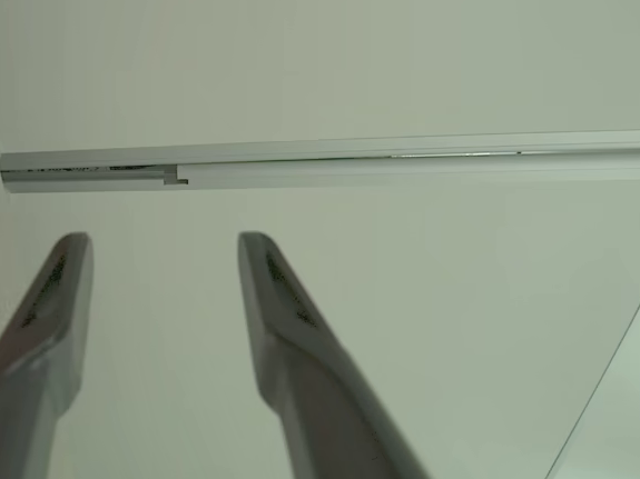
more distant of the surface at (126, 470) / the surface at (131, 236): the surface at (126, 470)
more distant of the surface at (475, 192) / the surface at (492, 401): the surface at (492, 401)
more distant of the surface at (411, 478) / the surface at (219, 320): the surface at (219, 320)
point-to-point distance the surface at (219, 320)–the surface at (411, 478): 0.86m
the surface at (492, 401) ↔ the surface at (160, 233) distance: 0.68m
the surface at (160, 233) observed depth: 0.79m
Distance (the surface at (126, 470), the surface at (475, 192)): 0.85m
